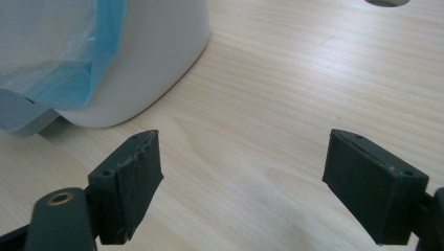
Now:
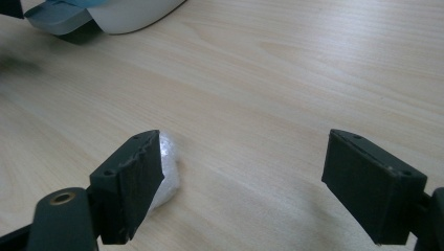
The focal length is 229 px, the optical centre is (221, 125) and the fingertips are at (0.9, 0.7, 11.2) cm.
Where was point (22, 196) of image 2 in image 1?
out of view
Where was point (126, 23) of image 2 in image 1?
[100, 122]
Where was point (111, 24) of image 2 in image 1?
[85, 122]
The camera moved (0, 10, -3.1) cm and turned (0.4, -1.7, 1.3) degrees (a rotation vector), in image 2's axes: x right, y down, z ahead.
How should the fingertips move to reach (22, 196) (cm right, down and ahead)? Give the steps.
Same point in image 1: out of view, so can't triangulate
Depth: about 14.5 cm
Right of the camera: about -12.8 cm
Down from the camera: about 4.6 cm
From the fingertips = (right, down, depth) - fingertips = (-12.8, 4.6, 14.5) - (0.9, 0.7, 11.2) = (-13.7, 3.9, 3.3) cm
Between the fingers? no
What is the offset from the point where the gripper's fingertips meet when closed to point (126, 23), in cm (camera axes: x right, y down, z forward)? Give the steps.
Same point in image 1: (100, 122)
Lens distortion: small
Without the rotation = (100, 122) rotated by (-0.4, 1.7, -1.3) degrees = (109, 126)
Parallax in y = 126 - 23 = 103 px
Pixels from centre = 126 - 125 = 1 px
Depth = (focal length * move down - pixels from centre * move ahead) / parallax = (229 * 10 - 1 * (-3.1)) / 103 = (2290 - (-3.1)) / 103 = 2293.1 / 103 = 22.3 cm
Right of the camera: about -9.4 cm
Down from the camera: about -10.0 cm
From the fingertips = (right, down, depth) - fingertips = (-9.4, -10.0, 22.3) - (0.9, 0.7, 11.2) = (-10.3, -10.7, 11.1) cm
Between the fingers? no
